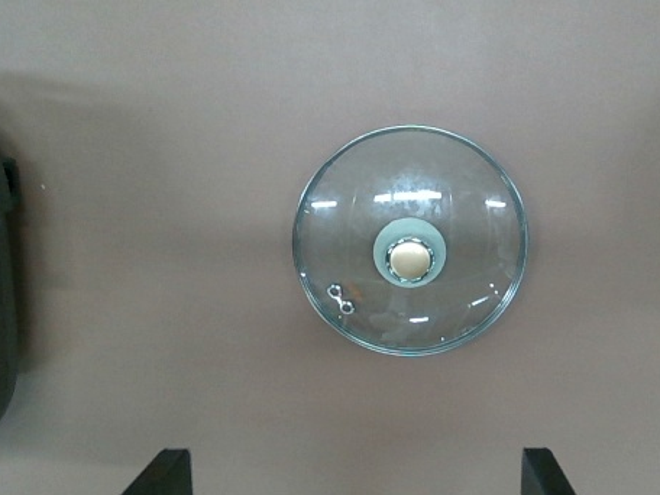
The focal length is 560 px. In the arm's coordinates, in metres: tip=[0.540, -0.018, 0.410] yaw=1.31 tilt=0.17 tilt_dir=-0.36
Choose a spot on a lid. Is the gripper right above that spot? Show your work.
Lid: at (410, 229)
Going straight down, the gripper lands at: (389, 206)
Gap right in the image: about 0.020 m
Gap up in the image: about -0.016 m
Image right, in the arm's axes = (cos(yaw), sin(yaw)) = (cos(1.31), sin(1.31)) = (0.258, 0.966)
Image up, in the arm's axes = (-sin(yaw), cos(yaw)) = (-0.966, 0.258)
Move = gap right * image right + gap up * image up = 0.020 * (0.258, 0.966) + (-0.016) * (-0.966, 0.258) = (0.021, 0.015) m
Goal = tip + move = (0.540, -0.018) + (0.021, 0.015) = (0.561, -0.003) m
Distance to move = sqrt(0.021^2 + 0.015^2) = 0.026 m
Lined up (within 0.02 m)? 0.026 >= 0.02, so no
